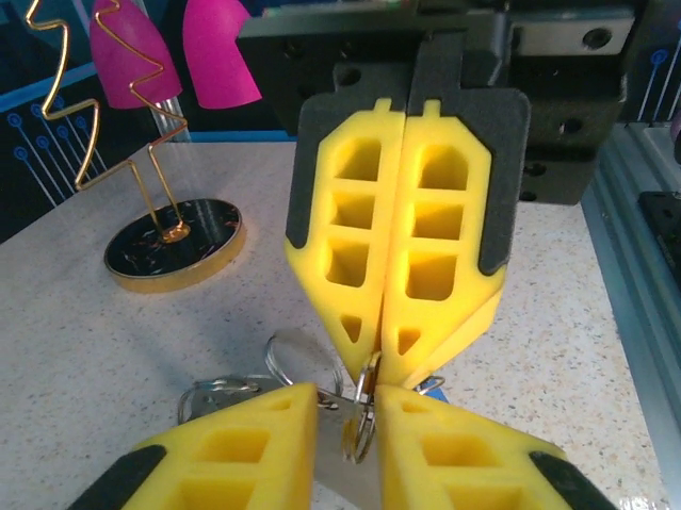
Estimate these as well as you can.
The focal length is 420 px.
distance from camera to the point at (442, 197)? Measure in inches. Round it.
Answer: 4 in
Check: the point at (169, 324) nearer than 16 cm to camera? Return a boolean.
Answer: False
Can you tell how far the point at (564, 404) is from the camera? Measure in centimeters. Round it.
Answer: 27 cm
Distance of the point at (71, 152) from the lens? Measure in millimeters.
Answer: 629 mm
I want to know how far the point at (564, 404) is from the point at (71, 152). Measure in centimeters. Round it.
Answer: 71 cm
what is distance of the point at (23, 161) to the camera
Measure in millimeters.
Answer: 563 mm
